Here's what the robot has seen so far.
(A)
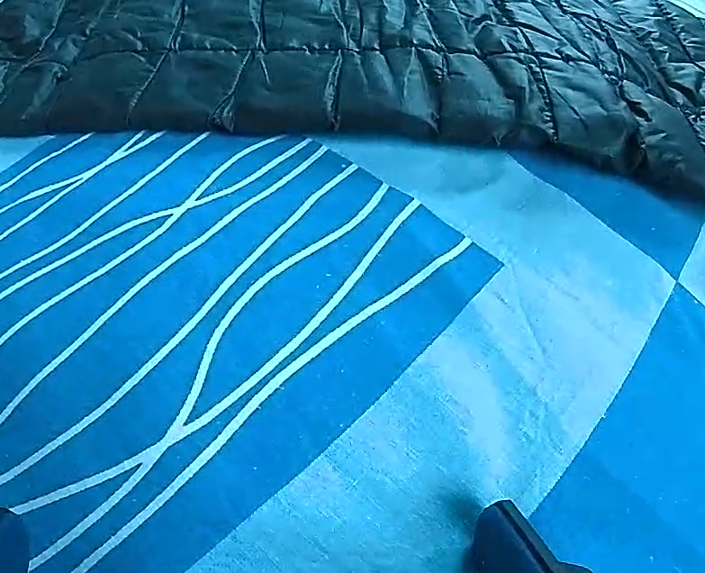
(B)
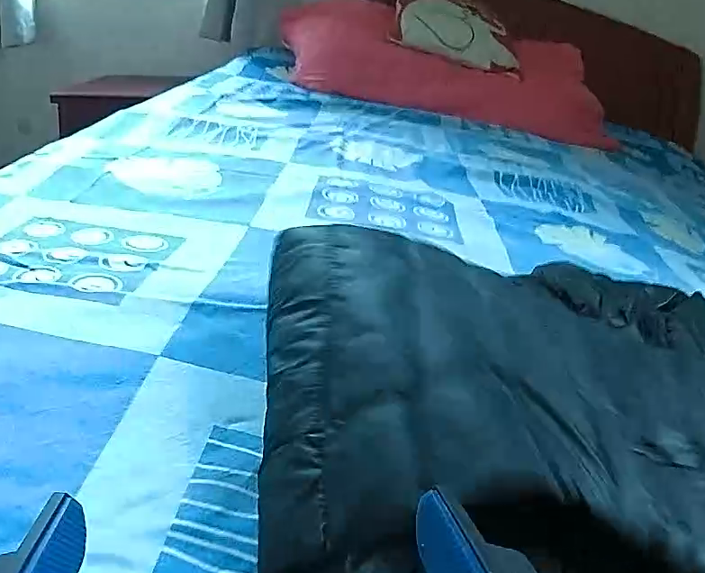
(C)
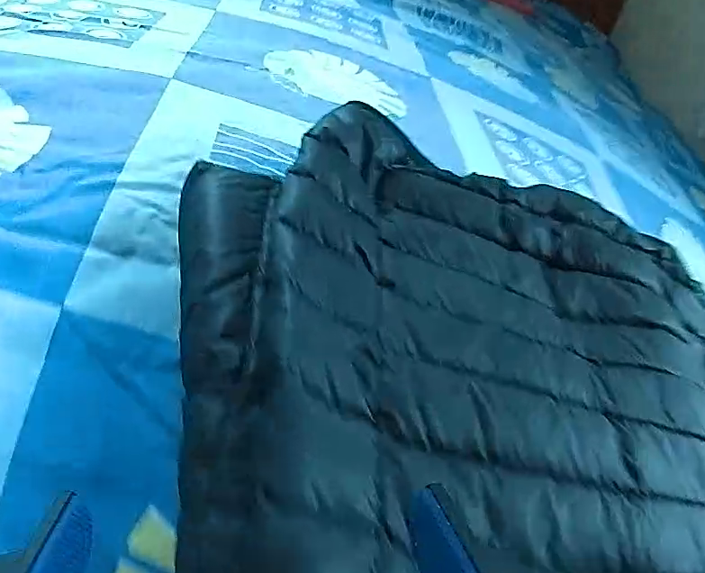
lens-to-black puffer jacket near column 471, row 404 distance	20.1 centimeters
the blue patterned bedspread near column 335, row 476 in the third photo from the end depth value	11.5 centimeters
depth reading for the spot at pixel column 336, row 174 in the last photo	25.7 centimeters
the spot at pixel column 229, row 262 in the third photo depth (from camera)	20.4 centimeters
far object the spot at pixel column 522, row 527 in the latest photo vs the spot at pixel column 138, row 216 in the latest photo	The spot at pixel column 138, row 216 in the latest photo
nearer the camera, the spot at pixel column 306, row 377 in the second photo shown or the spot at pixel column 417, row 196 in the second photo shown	The spot at pixel column 306, row 377 in the second photo shown
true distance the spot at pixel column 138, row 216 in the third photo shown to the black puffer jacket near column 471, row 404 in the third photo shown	19.1 centimeters
